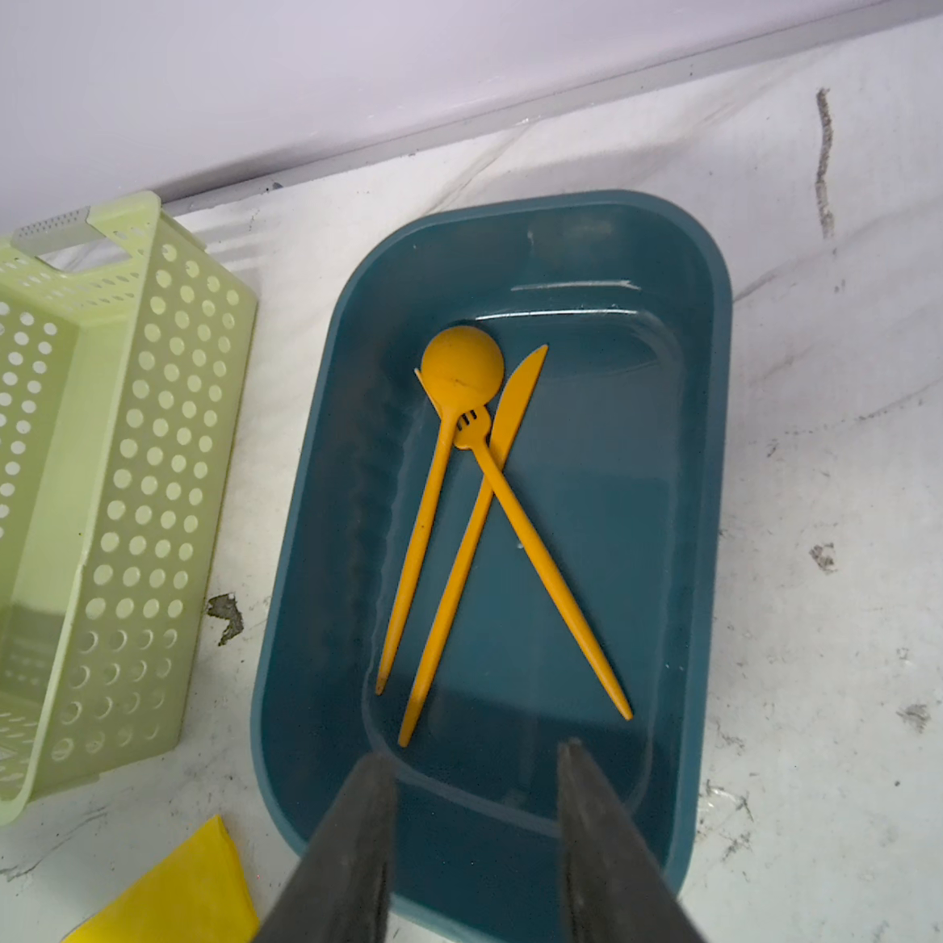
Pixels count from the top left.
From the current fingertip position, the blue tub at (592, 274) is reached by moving 0.06 metres right, 0.05 metres up and 0.19 metres forward.
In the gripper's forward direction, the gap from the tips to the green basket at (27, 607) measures 0.25 metres.
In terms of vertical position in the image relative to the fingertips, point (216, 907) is further down.
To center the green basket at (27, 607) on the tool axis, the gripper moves 0.31 metres left and 0.17 metres down.
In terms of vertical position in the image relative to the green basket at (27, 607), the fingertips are further down.
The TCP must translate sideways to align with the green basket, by 0.31 metres left.
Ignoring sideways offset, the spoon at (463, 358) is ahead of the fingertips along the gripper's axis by 0.20 metres.
